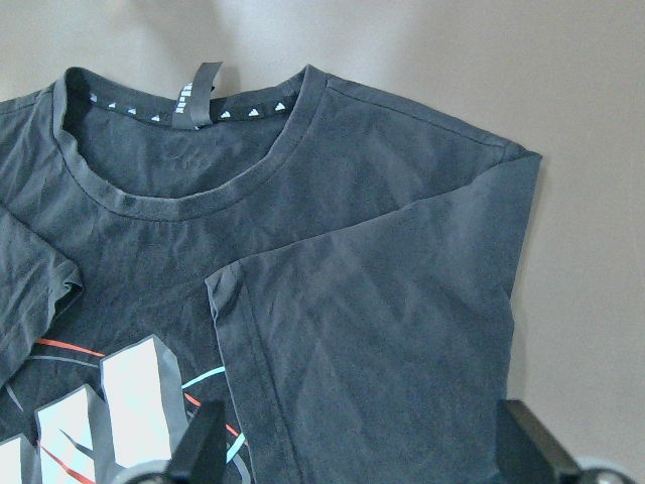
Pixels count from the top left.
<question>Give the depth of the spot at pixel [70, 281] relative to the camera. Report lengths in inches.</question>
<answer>The depth is 12.3 in.</answer>
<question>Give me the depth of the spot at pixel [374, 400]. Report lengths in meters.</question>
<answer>About 0.251 m from the camera.</answer>
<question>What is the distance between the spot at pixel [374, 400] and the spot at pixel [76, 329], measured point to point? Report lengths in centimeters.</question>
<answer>Just about 19.9 cm.</answer>
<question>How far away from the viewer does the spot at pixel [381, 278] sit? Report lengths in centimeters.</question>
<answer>About 27.1 cm.</answer>
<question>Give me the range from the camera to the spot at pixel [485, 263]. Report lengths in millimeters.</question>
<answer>About 261 mm.</answer>
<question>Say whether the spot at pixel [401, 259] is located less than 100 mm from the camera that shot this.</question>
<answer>No</answer>
